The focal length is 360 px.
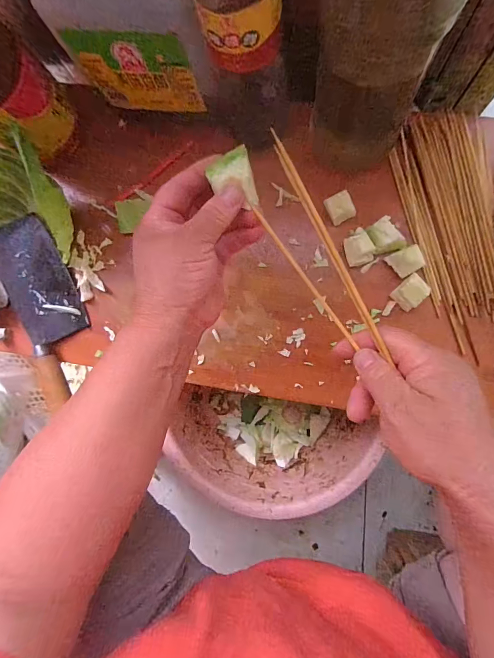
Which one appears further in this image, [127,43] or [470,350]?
[470,350]

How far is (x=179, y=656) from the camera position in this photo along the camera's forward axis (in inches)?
8.24

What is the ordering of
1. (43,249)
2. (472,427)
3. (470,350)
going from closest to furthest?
(472,427), (470,350), (43,249)

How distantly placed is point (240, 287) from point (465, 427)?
1.059 ft

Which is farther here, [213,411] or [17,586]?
[213,411]

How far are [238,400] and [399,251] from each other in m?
0.428

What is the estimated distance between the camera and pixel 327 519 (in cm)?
69.7

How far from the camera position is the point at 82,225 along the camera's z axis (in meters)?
0.500

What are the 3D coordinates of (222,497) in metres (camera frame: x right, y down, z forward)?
(-0.036, 0.261, 0.555)

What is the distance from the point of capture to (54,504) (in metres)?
0.236

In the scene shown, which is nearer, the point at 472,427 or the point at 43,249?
the point at 472,427

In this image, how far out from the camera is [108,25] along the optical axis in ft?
1.142

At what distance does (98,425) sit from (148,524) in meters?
0.178

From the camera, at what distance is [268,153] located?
459 millimetres

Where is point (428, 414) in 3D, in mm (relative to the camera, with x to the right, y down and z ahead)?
(105, 49, 202)

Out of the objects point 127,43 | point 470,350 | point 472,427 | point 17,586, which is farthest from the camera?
point 470,350

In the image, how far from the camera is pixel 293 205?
18.20 inches

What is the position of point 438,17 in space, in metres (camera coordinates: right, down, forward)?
(0.140, -0.227, 0.253)

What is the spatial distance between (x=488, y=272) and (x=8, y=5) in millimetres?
647

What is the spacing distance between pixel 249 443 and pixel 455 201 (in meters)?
0.515

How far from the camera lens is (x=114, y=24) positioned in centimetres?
34.7

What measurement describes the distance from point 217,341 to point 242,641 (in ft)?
1.023

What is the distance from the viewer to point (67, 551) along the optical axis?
23.2 centimetres
